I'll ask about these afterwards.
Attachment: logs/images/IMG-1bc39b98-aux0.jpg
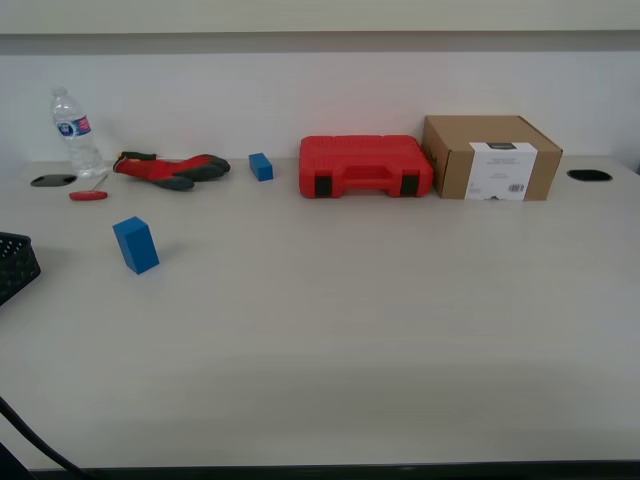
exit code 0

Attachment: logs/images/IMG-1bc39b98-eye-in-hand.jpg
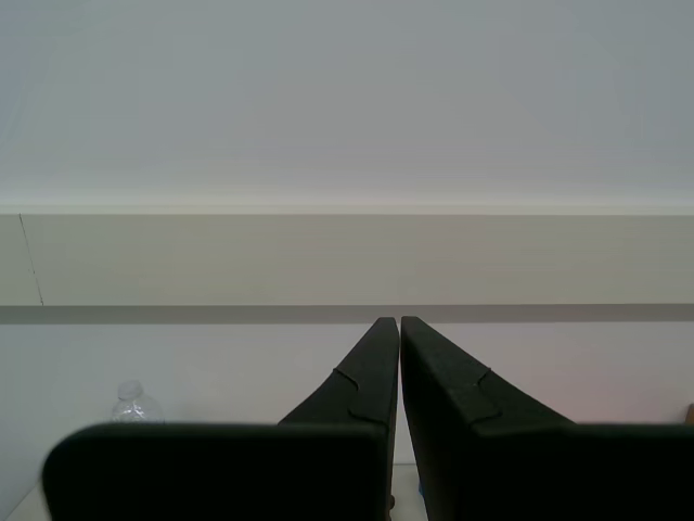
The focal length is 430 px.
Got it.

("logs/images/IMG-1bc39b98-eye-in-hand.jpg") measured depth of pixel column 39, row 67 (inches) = 16.8
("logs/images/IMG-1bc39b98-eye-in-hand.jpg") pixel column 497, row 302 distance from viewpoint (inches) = 20.1
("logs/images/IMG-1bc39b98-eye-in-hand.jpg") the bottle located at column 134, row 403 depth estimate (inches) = 21.0
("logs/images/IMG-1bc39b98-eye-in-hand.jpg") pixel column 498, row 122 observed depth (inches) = 18.0
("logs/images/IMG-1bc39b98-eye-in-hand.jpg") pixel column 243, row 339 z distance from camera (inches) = 20.7
